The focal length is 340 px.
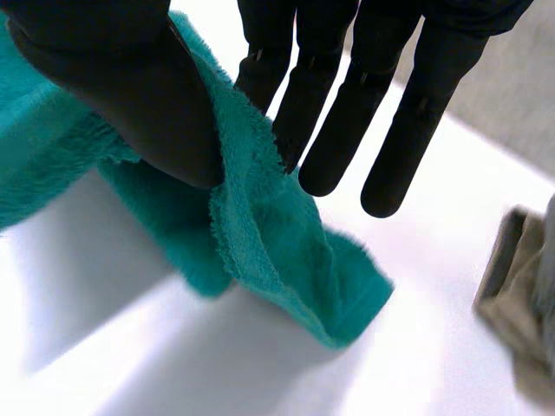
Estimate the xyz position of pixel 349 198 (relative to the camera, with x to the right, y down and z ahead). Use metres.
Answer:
(0.074, -0.007, 0.339)

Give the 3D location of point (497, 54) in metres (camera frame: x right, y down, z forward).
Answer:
(0.342, -0.232, 0.518)

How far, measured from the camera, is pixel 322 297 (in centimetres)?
23.3

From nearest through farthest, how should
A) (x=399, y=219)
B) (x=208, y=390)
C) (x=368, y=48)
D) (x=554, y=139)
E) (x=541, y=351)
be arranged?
(x=368, y=48) → (x=208, y=390) → (x=541, y=351) → (x=399, y=219) → (x=554, y=139)

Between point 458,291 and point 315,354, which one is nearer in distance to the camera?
point 315,354

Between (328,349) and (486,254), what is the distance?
22.2cm

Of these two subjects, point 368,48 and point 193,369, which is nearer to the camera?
point 368,48

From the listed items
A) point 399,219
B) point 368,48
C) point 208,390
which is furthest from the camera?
point 399,219

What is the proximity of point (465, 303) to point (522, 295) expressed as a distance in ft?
0.138

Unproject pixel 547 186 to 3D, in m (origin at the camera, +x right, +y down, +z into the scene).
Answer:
(0.424, -0.029, 0.525)

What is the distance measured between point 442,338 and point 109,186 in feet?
0.900

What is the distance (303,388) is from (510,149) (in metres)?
0.564

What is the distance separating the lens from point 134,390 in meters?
0.183

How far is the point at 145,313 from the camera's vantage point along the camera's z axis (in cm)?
20.6

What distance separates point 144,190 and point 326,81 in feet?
0.504

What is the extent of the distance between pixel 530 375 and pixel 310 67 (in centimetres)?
28.0

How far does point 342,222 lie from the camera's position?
31.2cm

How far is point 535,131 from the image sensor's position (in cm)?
53.9

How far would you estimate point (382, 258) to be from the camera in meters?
0.296

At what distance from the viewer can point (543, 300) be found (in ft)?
0.845

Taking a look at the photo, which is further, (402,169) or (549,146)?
(549,146)

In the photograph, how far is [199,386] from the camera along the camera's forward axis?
0.192 metres

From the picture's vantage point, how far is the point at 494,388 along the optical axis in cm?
24.7
